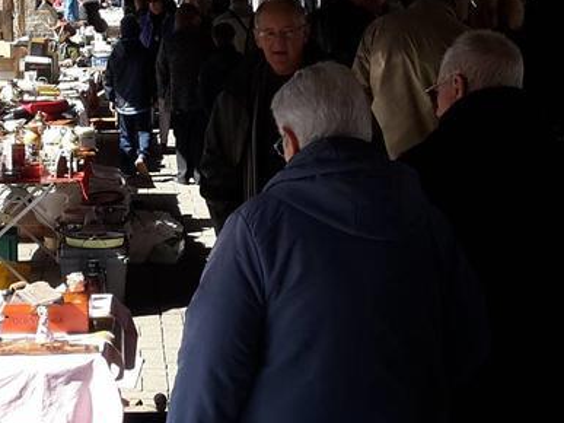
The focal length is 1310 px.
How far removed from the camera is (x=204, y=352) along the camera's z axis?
7.54 ft

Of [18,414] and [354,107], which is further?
[18,414]

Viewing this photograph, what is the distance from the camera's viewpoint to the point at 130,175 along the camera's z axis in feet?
36.6

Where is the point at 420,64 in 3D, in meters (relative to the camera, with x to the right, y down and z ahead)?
(0.46, -0.49, 4.45)

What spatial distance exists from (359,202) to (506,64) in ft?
2.91

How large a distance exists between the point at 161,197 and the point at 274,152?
18.8 ft

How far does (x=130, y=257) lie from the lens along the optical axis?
26.1 feet

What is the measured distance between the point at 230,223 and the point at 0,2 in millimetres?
15497

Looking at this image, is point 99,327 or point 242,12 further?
point 242,12

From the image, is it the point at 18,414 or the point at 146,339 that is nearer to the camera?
the point at 18,414

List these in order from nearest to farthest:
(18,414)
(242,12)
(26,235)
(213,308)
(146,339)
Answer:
(213,308) < (18,414) < (146,339) < (26,235) < (242,12)

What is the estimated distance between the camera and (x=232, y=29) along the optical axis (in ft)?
31.2

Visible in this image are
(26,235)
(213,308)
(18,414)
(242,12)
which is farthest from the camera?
(242,12)

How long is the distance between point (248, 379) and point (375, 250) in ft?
1.05

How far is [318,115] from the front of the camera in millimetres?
2421

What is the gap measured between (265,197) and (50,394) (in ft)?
5.02

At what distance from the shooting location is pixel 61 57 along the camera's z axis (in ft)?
53.7

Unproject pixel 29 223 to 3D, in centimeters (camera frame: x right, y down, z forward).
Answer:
(-152, 8, 779)

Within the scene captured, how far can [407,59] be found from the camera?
447 centimetres

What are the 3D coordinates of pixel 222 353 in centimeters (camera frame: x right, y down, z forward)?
(-10, 25, 229)

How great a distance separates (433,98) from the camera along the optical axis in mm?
4500

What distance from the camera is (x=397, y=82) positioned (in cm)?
450

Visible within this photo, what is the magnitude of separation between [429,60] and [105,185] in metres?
4.05
